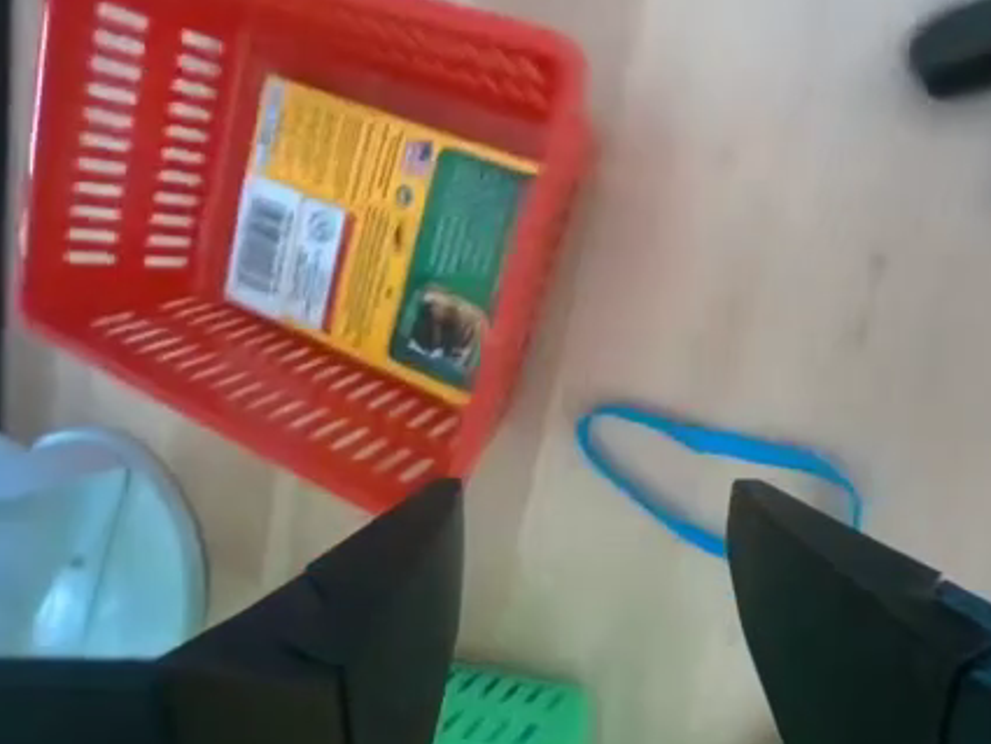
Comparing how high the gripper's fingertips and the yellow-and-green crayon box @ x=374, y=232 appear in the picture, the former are lower.
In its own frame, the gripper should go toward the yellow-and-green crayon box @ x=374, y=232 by 5.4 cm to the left and 2.2 cm up.
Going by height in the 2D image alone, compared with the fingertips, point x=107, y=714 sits lower.
